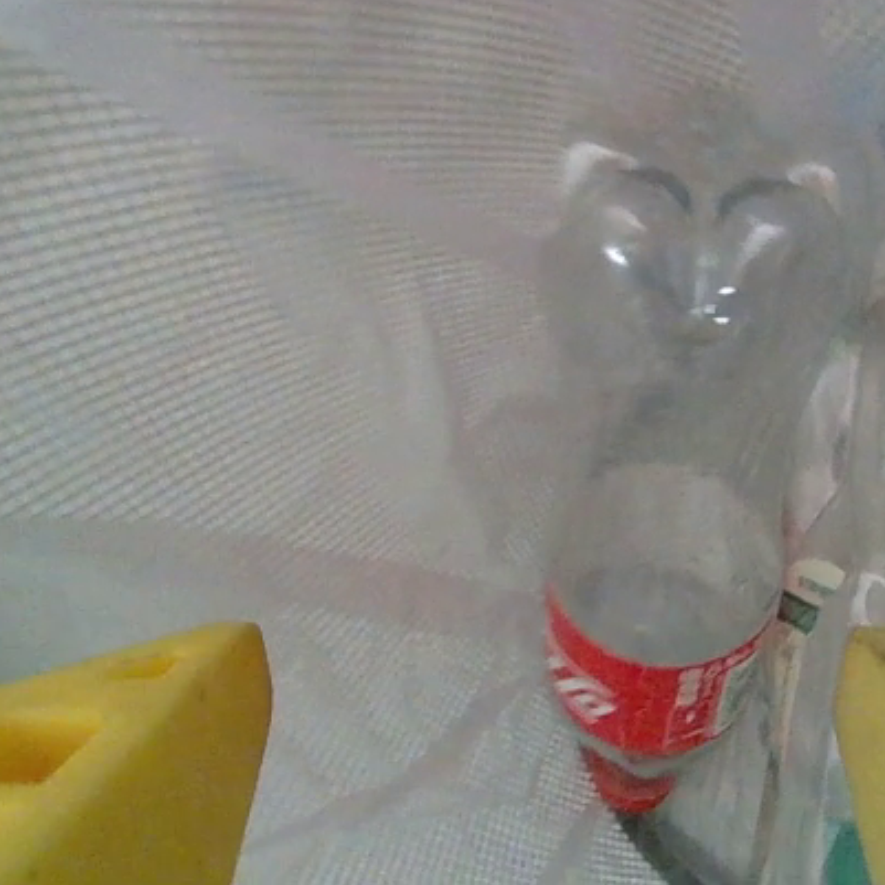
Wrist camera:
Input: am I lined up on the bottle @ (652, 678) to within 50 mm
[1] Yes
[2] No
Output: [2]
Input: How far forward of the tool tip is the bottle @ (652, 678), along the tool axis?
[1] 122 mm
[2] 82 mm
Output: [2]
